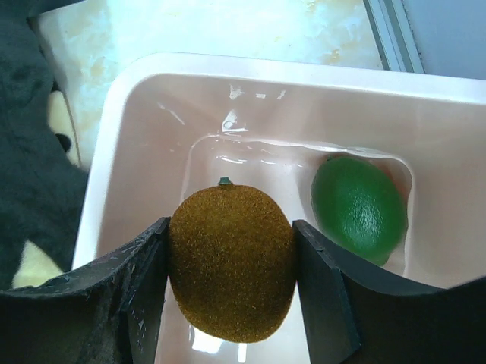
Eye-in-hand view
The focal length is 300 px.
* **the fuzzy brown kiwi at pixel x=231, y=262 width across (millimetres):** 52
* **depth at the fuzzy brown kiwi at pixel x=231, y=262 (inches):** 4.5
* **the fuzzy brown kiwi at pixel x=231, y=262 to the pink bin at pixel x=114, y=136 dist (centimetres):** 8.7
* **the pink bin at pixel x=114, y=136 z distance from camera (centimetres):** 14.8
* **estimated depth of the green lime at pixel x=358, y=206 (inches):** 8.4
